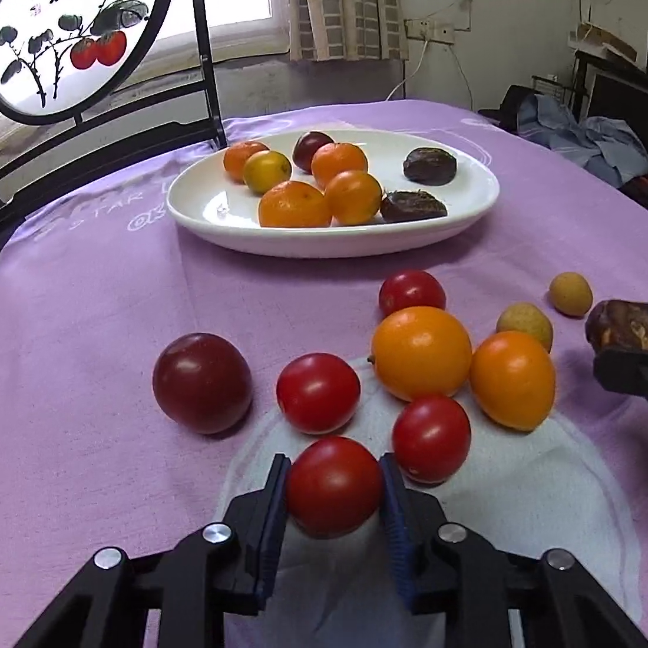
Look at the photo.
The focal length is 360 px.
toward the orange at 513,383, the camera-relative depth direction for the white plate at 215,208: closer
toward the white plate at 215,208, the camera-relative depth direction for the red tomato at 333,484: farther
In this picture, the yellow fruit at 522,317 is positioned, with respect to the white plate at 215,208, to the right.
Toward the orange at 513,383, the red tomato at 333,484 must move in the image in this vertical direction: up.
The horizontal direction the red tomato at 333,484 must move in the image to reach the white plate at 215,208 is left.
